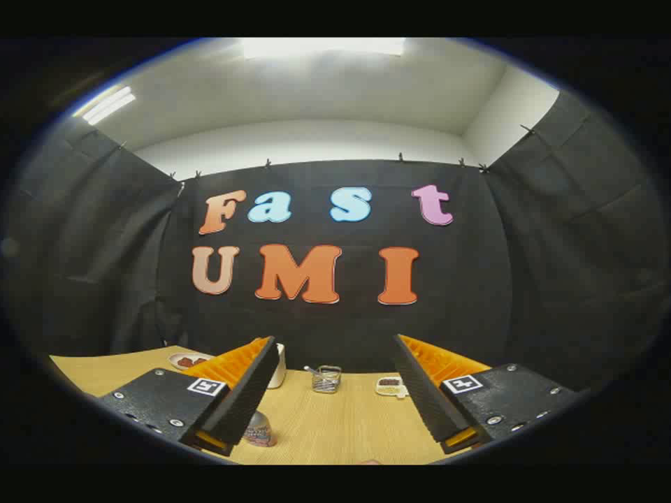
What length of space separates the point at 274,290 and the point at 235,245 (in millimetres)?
312

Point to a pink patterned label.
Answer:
[259, 431]

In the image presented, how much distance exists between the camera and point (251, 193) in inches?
41.18

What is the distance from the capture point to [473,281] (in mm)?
862

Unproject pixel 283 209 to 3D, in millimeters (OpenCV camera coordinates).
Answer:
(-236, -219, 1010)

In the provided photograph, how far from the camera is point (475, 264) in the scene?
0.879 m

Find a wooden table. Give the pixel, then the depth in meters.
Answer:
[336, 426], 0.435 meters

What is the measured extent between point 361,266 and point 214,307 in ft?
2.288

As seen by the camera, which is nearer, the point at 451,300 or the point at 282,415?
the point at 282,415

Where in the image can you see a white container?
(279, 372)

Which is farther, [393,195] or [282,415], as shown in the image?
[393,195]

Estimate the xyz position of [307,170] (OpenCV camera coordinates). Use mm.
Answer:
(-132, -452, 1048)

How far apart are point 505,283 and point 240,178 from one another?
1.453 m

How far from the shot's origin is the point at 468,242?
0.905m

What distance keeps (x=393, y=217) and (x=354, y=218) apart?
0.544 ft

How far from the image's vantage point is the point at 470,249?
2.944 ft

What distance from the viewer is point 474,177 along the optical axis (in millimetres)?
980

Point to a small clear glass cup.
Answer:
[326,378]

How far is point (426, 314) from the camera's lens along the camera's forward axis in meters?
0.845

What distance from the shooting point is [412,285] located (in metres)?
0.878
